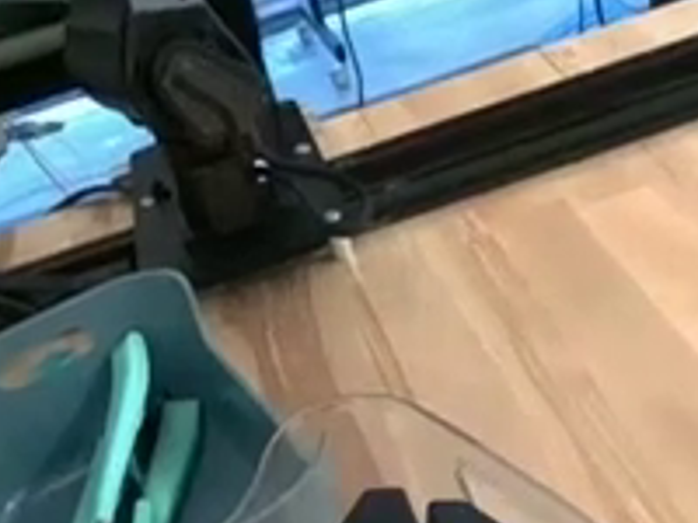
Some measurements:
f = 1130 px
Is the spot at 287,148 farther from the camera than the spot at 514,263?
Answer: yes
The spot at 12,40 further away than the spot at 8,517?
Answer: yes
Camera-to-spot at 253,106 range?
Answer: 643 mm
Is the spot at 563,67 less than 400 mm from the camera?
Answer: no
What's the distance from my viewpoint to the spot at 228,71?
Answer: 629 mm
How far is the spot at 287,148 located from the spot at 228,71?
Answer: 99 mm
